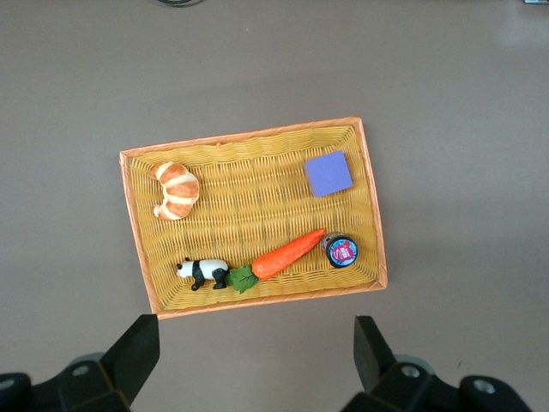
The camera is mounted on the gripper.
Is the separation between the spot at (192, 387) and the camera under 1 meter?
yes

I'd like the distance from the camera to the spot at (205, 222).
59.7 centimeters

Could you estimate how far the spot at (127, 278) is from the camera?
61.1 centimeters

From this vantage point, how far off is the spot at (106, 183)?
60.1 centimeters

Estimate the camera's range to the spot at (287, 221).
59.6 centimeters

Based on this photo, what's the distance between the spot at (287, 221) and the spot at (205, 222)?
14.8 centimeters

